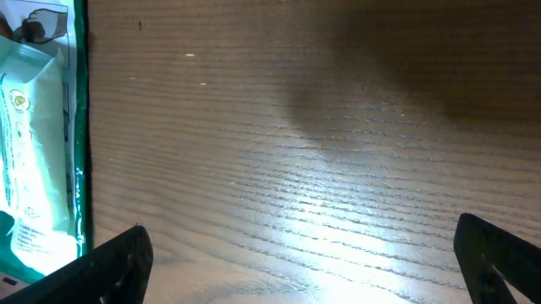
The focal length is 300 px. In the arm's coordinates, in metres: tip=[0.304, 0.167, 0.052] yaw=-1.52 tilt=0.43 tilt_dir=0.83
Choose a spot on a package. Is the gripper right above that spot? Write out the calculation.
Package: pixel (44, 237)
Going straight down, the gripper lands at: (334, 189)
Gap right in the image: about -0.210 m
Gap up in the image: about -0.054 m
Image right, in the arm's axes = (cos(yaw), sin(yaw)) = (cos(-1.52), sin(-1.52)) = (0.051, -0.999)
Image up, in the arm's axes = (-sin(yaw), cos(yaw)) = (0.999, 0.051)
Move = gap right * image right + gap up * image up = -0.210 * (0.051, -0.999) + (-0.054) * (0.999, 0.051) = (-0.065, 0.207) m
Target = tip + move = (0.304, 0.167) + (-0.065, 0.207) = (0.239, 0.374) m
Distance to move = sqrt((-0.065)^2 + 0.207^2) = 0.217 m
Lined up (within 0.02 m)? 0.217 >= 0.02, so no
